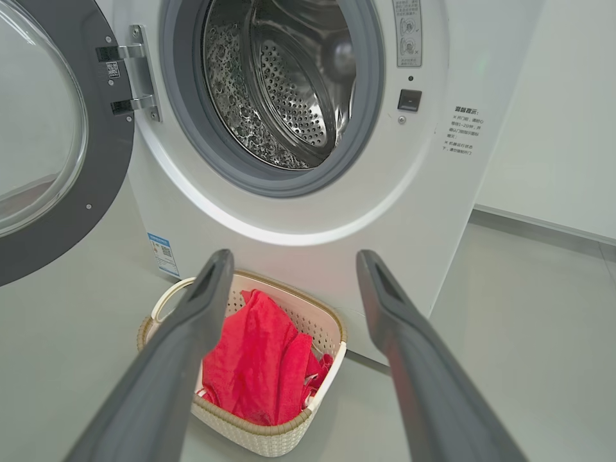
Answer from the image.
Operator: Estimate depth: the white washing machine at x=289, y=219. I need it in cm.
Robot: 52.0 cm
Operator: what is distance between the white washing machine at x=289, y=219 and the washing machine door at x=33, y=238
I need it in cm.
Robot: 37.4 cm
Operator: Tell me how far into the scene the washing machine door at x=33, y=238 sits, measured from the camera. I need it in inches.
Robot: 15.8 in
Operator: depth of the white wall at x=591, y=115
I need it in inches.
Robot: 32.3 in
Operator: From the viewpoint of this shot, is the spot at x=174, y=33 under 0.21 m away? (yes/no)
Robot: no
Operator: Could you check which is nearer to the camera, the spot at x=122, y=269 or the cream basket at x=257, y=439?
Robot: the cream basket at x=257, y=439
